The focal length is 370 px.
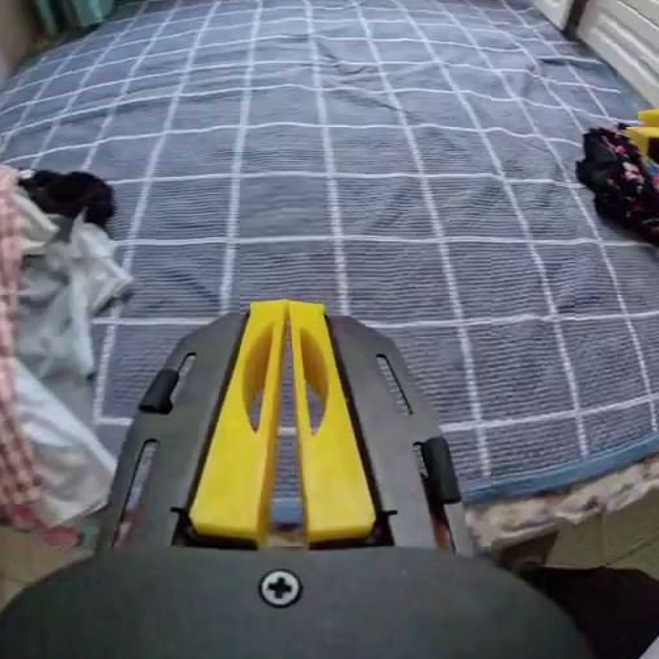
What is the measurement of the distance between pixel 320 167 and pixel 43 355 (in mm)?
592

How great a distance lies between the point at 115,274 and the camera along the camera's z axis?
0.525m

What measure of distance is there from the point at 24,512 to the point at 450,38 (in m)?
1.586

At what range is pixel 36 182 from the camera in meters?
0.535

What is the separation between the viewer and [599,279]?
0.603 metres

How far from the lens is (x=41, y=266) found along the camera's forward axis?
0.469m

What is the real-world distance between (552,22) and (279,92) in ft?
4.143

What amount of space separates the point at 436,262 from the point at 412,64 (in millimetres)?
674

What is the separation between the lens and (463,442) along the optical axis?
48.4 cm

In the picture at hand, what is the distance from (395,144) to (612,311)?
21.38 inches

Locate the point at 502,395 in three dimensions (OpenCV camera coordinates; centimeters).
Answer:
(25.6, 9.8, 51.3)

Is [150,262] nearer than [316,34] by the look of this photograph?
Yes

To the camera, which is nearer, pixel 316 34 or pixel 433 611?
pixel 433 611

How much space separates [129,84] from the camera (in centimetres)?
79.7

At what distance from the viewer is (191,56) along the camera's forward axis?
33.61 inches

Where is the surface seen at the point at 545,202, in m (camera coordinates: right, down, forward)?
(0.455, -0.252, 0.671)

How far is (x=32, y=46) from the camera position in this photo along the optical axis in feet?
3.235

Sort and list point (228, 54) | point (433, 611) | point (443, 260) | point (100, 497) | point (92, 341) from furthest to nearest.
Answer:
1. point (228, 54)
2. point (443, 260)
3. point (92, 341)
4. point (100, 497)
5. point (433, 611)

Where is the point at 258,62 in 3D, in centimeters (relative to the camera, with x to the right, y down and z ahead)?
(-17.7, -73.2, 83.5)

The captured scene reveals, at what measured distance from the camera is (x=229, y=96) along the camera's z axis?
0.761 m

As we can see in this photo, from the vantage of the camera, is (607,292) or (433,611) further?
(607,292)

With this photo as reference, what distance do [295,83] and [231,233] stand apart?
50.4 cm

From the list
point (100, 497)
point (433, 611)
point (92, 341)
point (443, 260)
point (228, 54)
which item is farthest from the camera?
point (228, 54)
